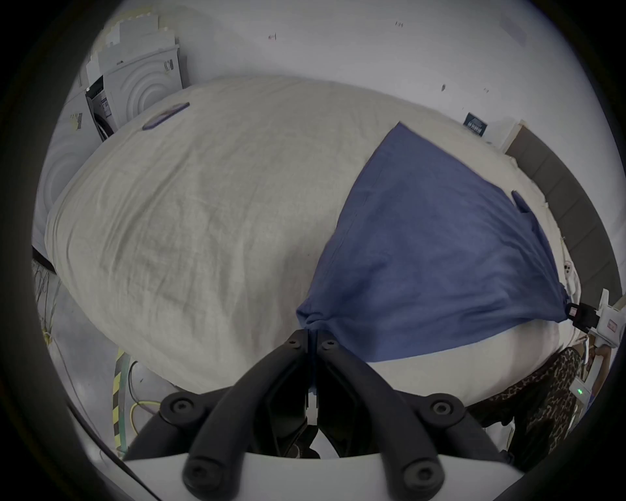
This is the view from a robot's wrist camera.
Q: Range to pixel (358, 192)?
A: 21.1 centimeters
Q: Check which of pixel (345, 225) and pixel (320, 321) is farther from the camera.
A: pixel (345, 225)
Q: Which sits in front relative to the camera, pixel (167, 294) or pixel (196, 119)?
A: pixel (167, 294)
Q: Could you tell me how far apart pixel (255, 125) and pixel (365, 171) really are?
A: 22.0 centimeters
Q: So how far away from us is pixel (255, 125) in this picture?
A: 27.8 centimeters
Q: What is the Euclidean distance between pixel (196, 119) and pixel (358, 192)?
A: 40.9 centimeters
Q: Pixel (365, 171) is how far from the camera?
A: 23.3 centimeters
